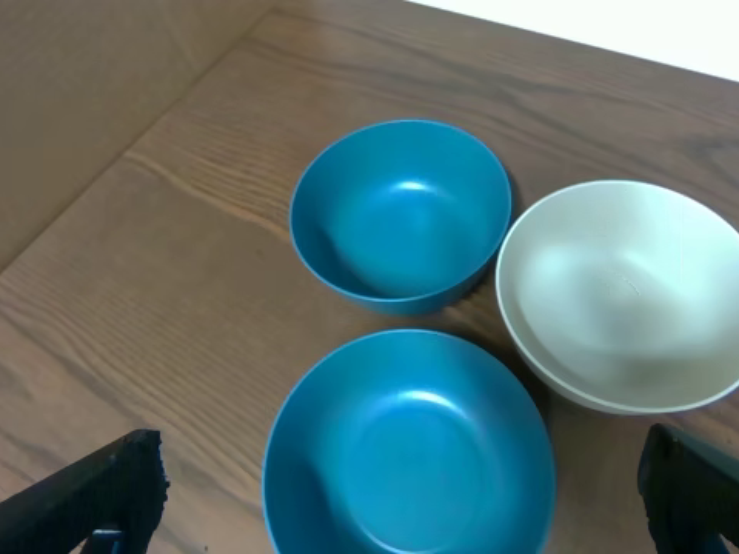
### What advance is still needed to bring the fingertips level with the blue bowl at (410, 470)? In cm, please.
The blue bowl at (410, 470): 17.6 centimeters.

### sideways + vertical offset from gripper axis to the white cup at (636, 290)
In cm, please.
To line the gripper up with the white cup at (636, 290) in its own frame, it should move 19.0 centimeters to the right and 10.6 centimeters down.

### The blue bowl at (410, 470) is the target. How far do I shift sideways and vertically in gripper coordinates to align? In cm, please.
Go 1.3 centimeters to the right and 19.4 centimeters down.

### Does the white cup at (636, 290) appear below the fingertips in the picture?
No.

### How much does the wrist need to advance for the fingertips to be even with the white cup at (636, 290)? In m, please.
About 0.273 meters.

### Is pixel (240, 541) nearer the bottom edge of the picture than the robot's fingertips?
Yes.

